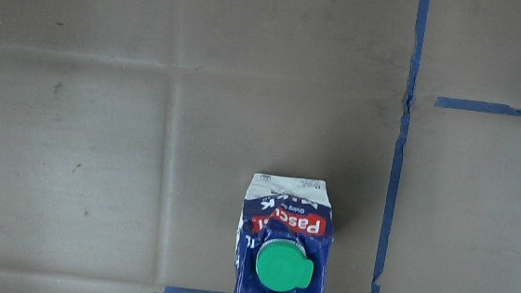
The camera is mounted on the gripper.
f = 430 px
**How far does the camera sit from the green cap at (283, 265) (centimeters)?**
roughly 26.5 centimeters

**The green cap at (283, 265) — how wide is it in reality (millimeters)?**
roughly 35 millimeters

